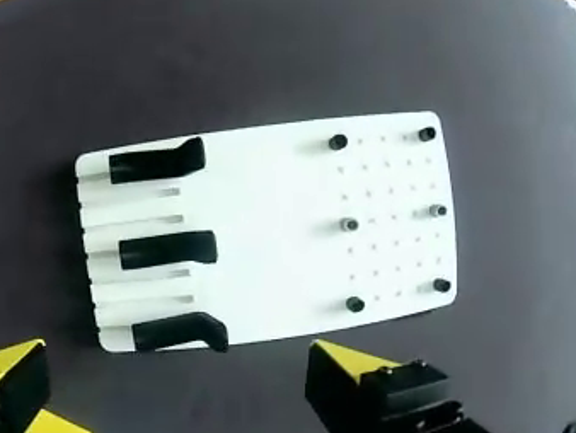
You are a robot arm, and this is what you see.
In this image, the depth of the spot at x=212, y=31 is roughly 10 inches.
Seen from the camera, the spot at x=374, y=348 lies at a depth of 11 inches.
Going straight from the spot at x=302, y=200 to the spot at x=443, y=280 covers 5 inches.
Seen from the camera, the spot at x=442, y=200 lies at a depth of 11 inches.
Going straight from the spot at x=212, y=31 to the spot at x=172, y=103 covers 3 inches.
